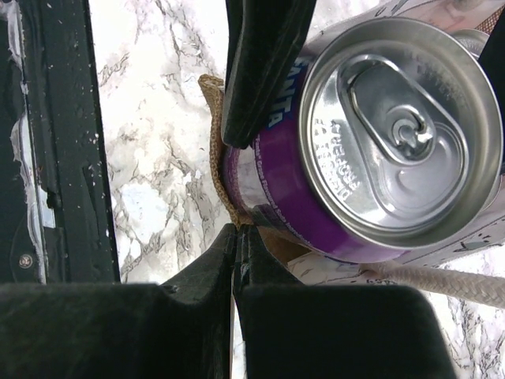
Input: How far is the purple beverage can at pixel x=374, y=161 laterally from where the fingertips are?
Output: Probably 0.035 m right.
